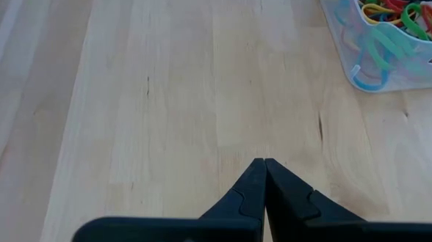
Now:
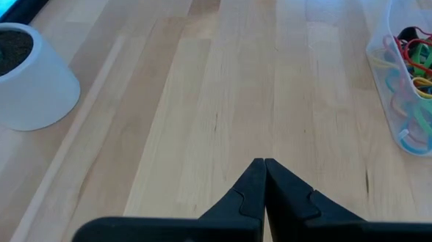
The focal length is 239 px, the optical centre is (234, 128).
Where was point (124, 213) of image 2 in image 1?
[49, 205]
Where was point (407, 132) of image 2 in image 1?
[359, 68]
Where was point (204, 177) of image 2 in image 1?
[140, 150]
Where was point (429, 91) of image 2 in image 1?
[381, 18]
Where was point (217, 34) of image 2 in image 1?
out of view
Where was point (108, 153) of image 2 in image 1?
[20, 140]
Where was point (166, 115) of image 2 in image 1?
[87, 85]
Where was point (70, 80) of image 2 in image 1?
out of view
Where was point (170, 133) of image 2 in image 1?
[94, 105]
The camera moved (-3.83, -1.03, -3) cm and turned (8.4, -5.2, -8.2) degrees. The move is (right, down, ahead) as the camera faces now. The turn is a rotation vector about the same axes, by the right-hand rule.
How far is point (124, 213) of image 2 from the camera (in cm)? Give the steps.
Same point in image 1: (49, 205)
Lens distortion: small
With the camera's turn undone = (49, 205) rotated by (-8.4, 5.2, 8.2) degrees = (62, 213)
Parallax in x = 62 − 124 = -62 px
Pixels from centre = 62 − 234 = -172 px
Depth = (focal length × move right − pixels from centre × move ahead) / parallax = (239 × (-3.83) − (-172) × (-3)) / (-62) = (-915.37 − 516) / (-62) = -1431.37 / (-62) = 23.1 cm
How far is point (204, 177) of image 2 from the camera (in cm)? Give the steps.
Same point in image 1: (140, 150)
Lens distortion: small
With the camera's turn undone = (140, 150) rotated by (-8.4, 5.2, 8.2) degrees = (158, 173)
Parallax in x = 158 − 204 = -46 px
Pixels from centre = 158 − 234 = -76 px
Depth = (focal length × move right − pixels from centre × move ahead) / parallax = (239 × (-3.83) − (-76) × (-3)) / (-46) = (-915.37 − 228) / (-46) = -1143.37 / (-46) = 24.9 cm
